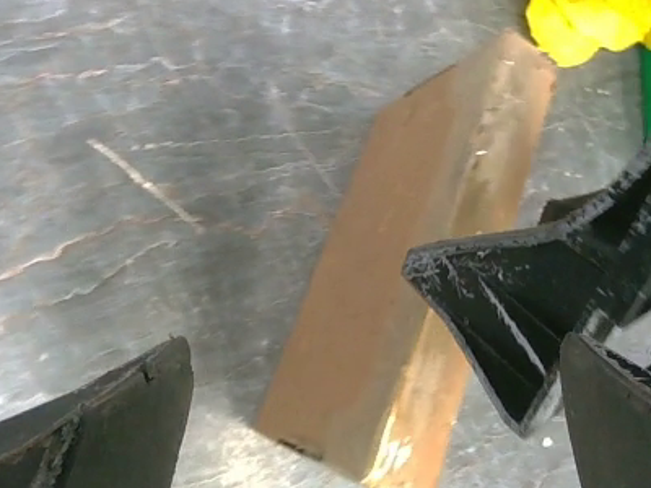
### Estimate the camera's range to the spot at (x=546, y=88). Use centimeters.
28.0

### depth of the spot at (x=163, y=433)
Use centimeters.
13.3

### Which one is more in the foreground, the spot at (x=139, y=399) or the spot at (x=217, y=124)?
spot at (x=139, y=399)

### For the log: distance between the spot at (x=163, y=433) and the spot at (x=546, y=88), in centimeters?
22.6

